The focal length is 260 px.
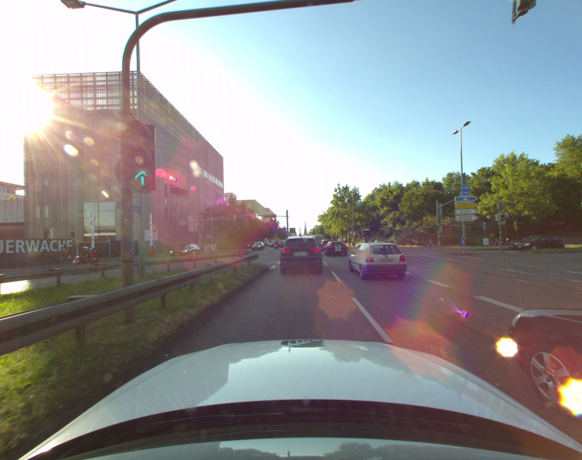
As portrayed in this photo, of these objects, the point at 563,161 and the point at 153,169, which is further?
the point at 563,161

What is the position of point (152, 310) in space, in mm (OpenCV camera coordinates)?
(-2781, 1607, 5342)

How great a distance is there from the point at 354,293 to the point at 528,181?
36242mm

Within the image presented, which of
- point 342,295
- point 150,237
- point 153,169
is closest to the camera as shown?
point 153,169

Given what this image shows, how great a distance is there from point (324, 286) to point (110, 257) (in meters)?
34.2

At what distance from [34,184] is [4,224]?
24.1 ft

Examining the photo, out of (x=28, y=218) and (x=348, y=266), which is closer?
(x=348, y=266)

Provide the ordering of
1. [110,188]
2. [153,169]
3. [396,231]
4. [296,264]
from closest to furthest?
[153,169], [296,264], [110,188], [396,231]

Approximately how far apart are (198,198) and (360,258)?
56546mm

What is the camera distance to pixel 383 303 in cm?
627

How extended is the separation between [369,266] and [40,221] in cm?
5067

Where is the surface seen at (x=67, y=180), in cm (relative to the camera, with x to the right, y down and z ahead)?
(-3294, -720, 4047)

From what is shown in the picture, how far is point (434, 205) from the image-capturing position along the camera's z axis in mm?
46375

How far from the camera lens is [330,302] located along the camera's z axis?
660cm

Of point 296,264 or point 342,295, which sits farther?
point 296,264

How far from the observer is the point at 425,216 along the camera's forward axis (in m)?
47.5

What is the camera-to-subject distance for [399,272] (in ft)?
30.1

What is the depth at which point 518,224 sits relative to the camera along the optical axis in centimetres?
3766

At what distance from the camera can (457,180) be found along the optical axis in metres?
65.8

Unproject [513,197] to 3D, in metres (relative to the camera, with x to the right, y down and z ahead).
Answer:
(28.11, -4.00, 32.50)

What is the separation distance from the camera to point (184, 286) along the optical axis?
5521mm

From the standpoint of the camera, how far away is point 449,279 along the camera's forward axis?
9418mm

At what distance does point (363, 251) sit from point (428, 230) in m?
41.3
